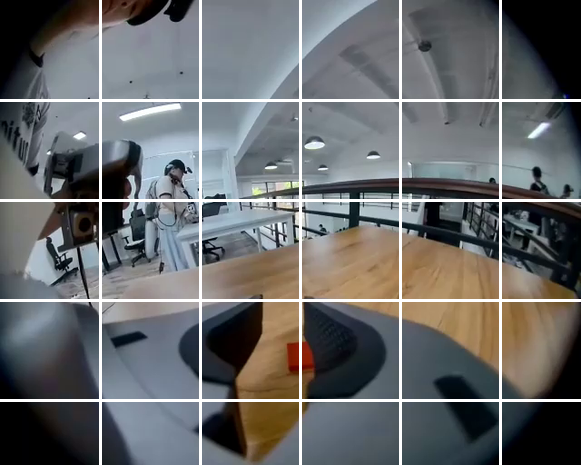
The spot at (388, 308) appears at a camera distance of 17.0 cm.
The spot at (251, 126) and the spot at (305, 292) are 254.5 cm apart.
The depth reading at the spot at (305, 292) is 24.0 cm.
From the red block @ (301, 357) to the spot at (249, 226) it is 102.0 cm.
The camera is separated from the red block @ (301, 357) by 12.1 cm.
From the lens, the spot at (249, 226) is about 108.1 cm away.
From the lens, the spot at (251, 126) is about 191.0 cm away.
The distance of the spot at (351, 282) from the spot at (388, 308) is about 8.7 cm.
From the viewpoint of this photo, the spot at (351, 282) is 25.0 cm away.
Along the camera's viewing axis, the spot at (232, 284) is 28.1 cm out.
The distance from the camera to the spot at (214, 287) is 27.1 cm.
